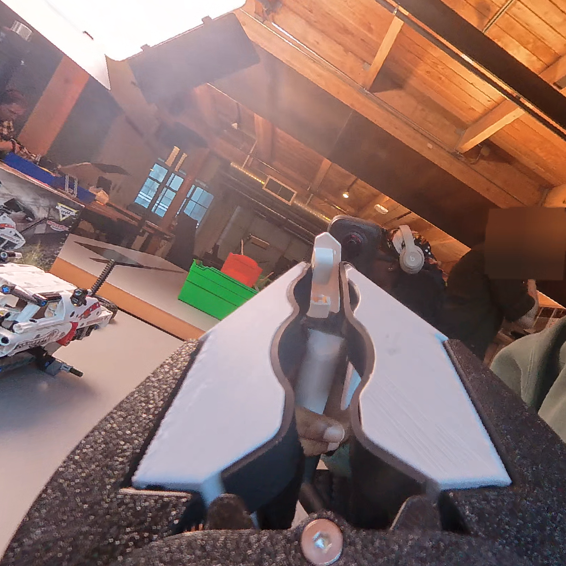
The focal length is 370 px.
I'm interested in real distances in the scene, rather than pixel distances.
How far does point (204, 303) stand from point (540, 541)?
0.910 meters

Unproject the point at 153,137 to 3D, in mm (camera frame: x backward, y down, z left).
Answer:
(-5371, -1893, 1653)

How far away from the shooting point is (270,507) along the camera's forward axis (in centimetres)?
25.7

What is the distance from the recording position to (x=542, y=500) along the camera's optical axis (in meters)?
0.053

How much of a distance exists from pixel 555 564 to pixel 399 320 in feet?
0.204

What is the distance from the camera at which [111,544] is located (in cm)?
5.7

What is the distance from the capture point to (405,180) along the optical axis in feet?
14.888

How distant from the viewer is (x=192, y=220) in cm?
380.7

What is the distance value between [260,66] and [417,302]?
13.697ft

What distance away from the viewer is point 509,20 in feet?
8.845

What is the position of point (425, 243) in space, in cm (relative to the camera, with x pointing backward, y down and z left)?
(-107.0, -11.3, -43.5)

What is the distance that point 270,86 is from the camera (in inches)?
177.82

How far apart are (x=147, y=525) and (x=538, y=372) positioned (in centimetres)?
38.0

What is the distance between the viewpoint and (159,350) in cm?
59.5

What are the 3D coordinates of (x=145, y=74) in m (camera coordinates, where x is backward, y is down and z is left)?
(-0.693, -0.348, 0.223)

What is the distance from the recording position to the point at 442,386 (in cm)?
7.7

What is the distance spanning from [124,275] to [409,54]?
12.444ft
